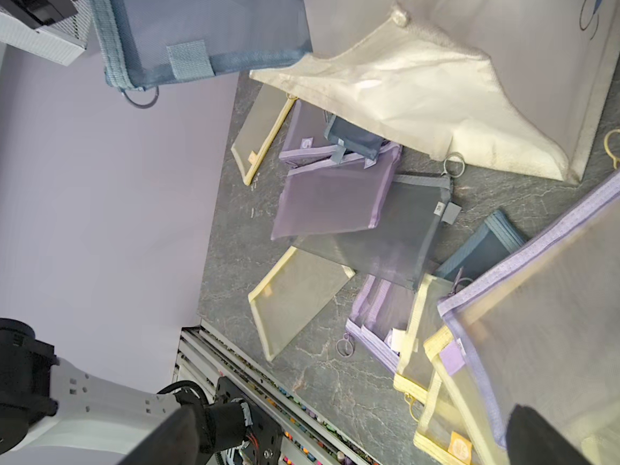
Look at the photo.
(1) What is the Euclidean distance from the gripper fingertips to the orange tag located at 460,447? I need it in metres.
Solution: about 0.278 m
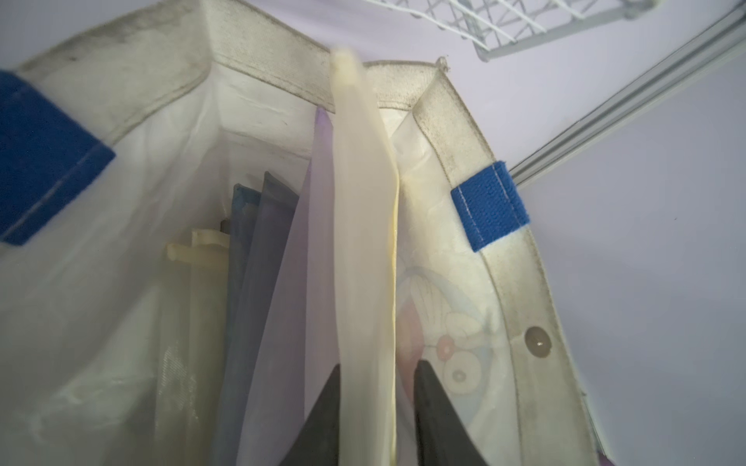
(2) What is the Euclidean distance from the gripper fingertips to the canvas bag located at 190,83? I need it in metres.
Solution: about 0.133 m
